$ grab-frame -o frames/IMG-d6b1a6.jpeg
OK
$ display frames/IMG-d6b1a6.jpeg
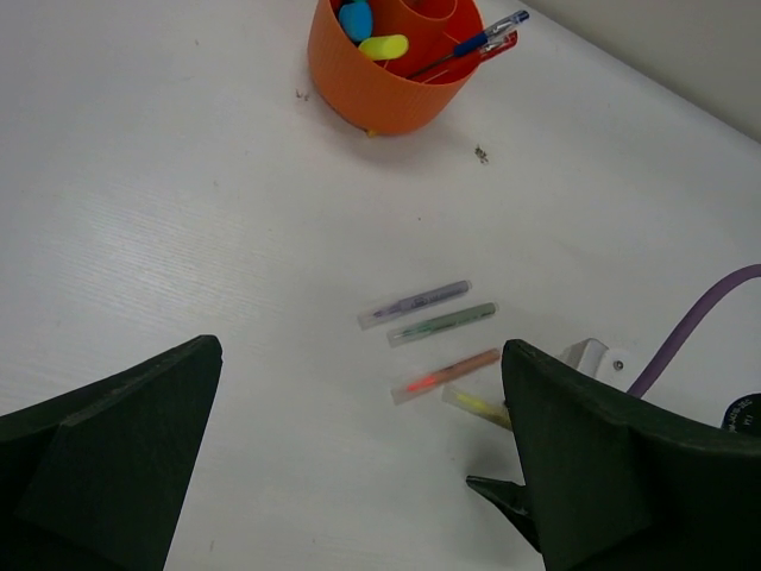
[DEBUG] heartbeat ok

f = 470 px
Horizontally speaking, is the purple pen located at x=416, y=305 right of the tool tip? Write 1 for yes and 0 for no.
1
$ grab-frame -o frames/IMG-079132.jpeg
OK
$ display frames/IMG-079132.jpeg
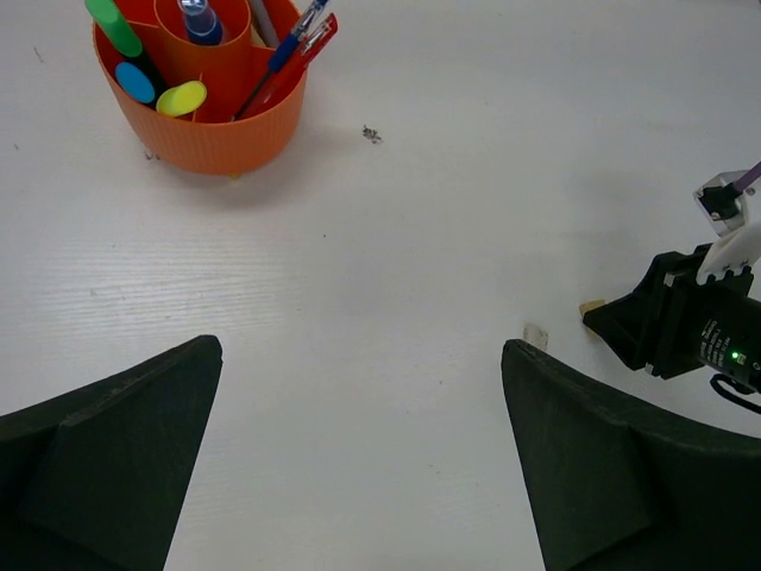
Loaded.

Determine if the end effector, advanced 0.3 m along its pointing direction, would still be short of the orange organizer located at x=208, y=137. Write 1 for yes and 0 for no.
0
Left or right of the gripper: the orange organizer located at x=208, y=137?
Left
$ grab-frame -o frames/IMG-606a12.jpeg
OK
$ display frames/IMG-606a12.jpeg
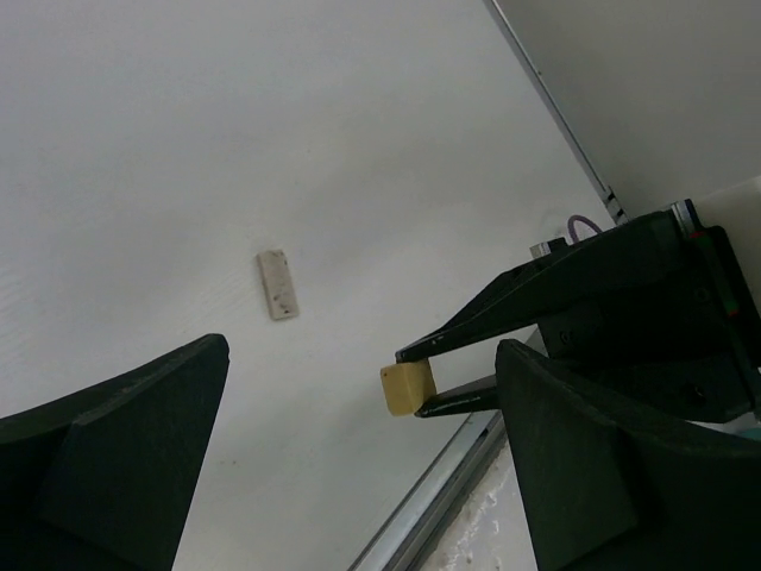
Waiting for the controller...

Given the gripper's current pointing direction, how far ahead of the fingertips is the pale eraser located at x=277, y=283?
Approximately 0.151 m
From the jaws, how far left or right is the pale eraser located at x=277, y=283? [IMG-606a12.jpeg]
0.071 m to the left
